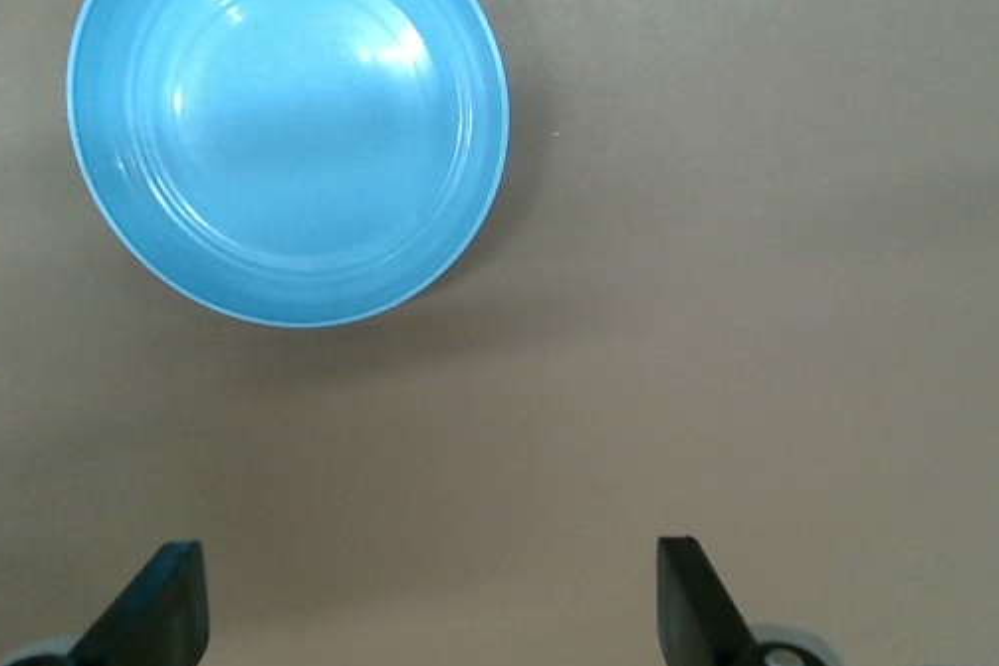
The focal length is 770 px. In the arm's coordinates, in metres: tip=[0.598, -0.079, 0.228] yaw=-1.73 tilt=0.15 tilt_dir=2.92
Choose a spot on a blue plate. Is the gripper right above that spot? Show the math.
Blue plate: pixel (288, 98)
Spot straight below the gripper: (461, 266)
Error right in the image ≈ -0.080 m
Error up in the image ≈ 0.083 m
Image right, in the arm's axes = (cos(yaw), sin(yaw)) = (cos(-1.73), sin(-1.73)) = (-0.159, -0.987)
Image up, in the arm's axes = (-sin(yaw), cos(yaw)) = (0.987, -0.159)
Move = error right * image right + error up * image up = -0.080 * (-0.159, -0.987) + 0.083 * (0.987, -0.159) = (0.095, 0.066) m
Goal = tip + move = (0.598, -0.079) + (0.095, 0.066) = (0.693, -0.013) m
Distance to move = sqrt(0.095^2 + 0.066^2) = 0.116 m
Lined up (within 0.02 m)? 0.116 >= 0.02, so no
